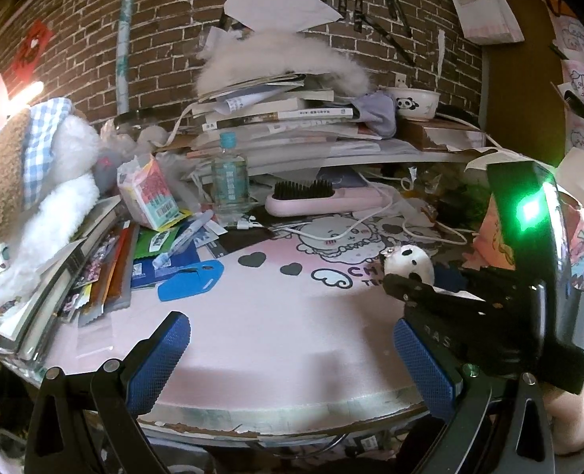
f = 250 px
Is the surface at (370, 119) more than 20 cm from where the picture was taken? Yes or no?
yes
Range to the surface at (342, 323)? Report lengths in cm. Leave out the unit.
18.5
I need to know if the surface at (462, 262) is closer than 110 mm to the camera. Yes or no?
no
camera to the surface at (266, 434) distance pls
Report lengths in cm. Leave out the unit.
10.9
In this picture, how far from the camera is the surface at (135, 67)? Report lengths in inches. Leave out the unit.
19.1
